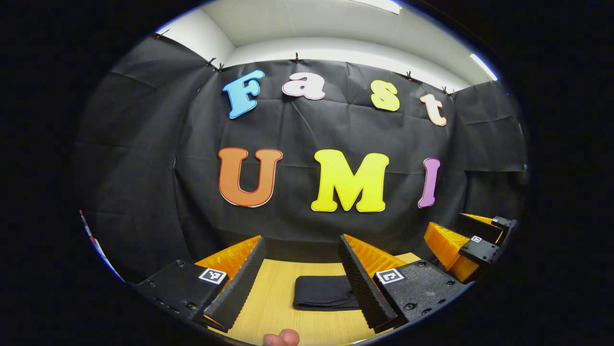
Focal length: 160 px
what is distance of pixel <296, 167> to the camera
about 636 mm
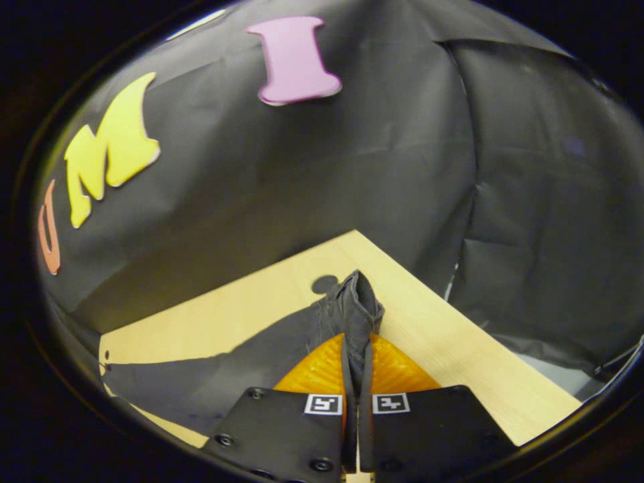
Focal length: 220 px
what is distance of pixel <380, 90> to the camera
about 338 mm
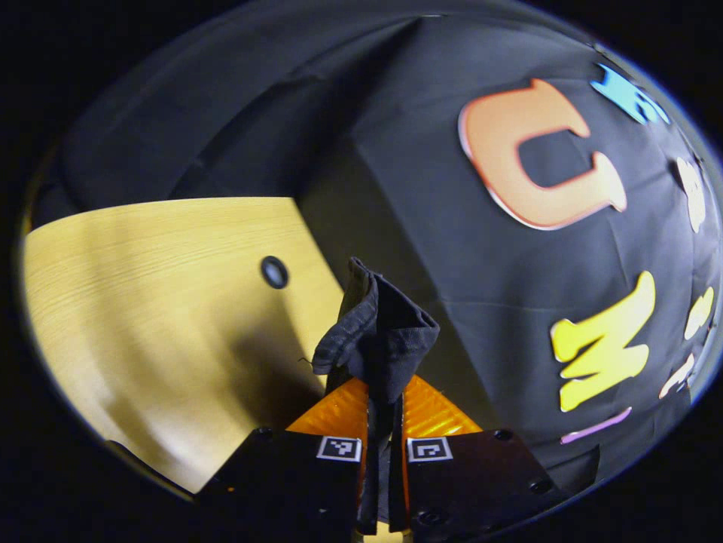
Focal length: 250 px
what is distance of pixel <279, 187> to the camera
about 452 mm
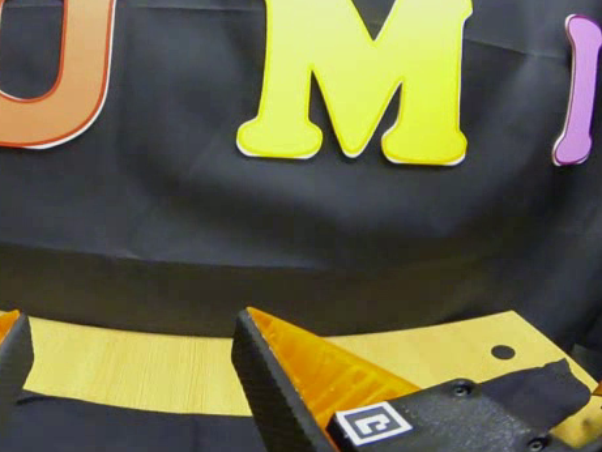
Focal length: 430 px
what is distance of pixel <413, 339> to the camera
about 699 mm
